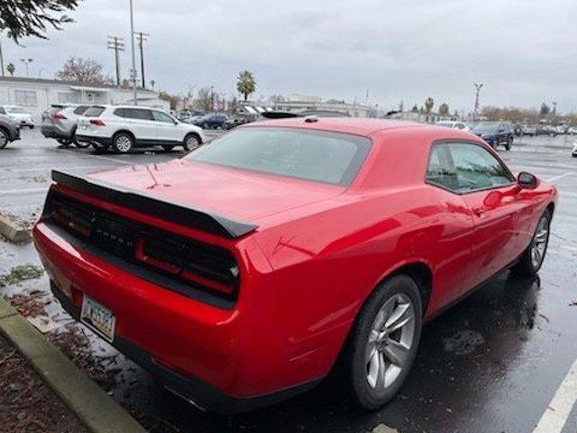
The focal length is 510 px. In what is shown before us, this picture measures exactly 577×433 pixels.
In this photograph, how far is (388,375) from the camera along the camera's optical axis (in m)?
2.89

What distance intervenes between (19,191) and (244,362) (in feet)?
26.8

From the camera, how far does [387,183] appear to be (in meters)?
2.94

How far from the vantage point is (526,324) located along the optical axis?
4109 millimetres

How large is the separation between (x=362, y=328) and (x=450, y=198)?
1240 mm

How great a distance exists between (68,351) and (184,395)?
143cm

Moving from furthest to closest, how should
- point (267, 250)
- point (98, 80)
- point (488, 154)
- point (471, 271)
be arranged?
1. point (98, 80)
2. point (488, 154)
3. point (471, 271)
4. point (267, 250)

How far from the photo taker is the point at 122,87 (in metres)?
55.7

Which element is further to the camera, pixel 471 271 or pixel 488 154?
pixel 488 154

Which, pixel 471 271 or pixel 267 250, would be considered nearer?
pixel 267 250

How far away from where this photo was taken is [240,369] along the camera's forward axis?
202 cm

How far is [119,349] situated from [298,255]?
1.04 m

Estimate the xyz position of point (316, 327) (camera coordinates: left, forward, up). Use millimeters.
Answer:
(-125, 2252, -485)

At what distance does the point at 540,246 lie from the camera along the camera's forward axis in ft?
17.5

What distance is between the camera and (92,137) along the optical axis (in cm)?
1681

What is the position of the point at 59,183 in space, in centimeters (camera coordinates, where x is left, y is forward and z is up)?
(136, 303, 19)

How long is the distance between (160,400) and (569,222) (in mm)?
7702

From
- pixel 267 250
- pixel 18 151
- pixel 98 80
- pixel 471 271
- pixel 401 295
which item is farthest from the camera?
pixel 98 80

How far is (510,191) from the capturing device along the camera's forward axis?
166 inches

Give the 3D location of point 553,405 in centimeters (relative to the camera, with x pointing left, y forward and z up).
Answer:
(-153, 296, -109)

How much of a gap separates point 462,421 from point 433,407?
0.57 ft

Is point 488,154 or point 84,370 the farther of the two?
point 488,154

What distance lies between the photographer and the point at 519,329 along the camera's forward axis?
400 centimetres
